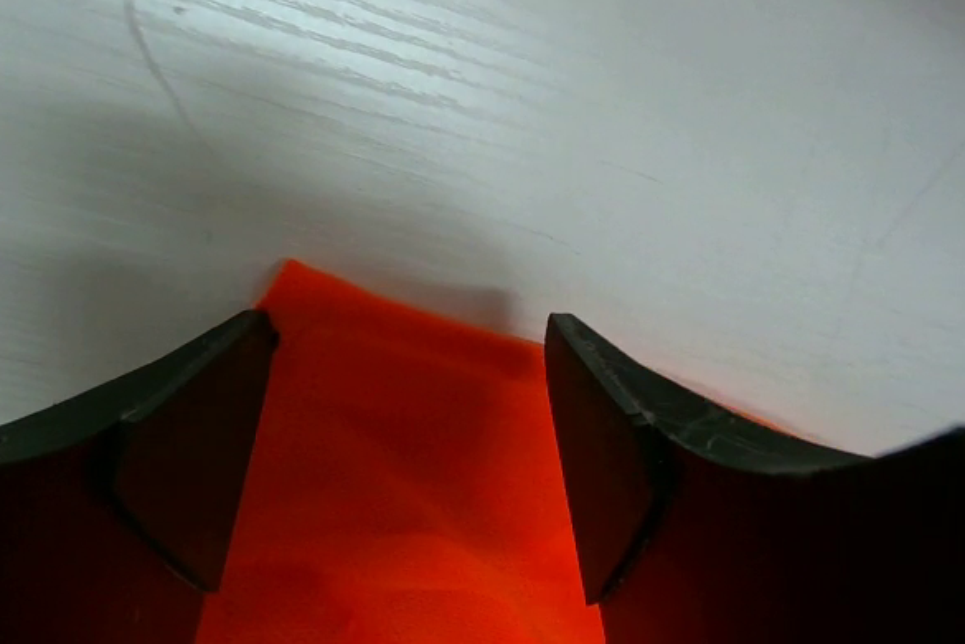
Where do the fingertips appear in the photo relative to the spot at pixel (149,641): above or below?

above

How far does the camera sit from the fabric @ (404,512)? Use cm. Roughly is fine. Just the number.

17

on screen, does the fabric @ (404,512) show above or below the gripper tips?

below

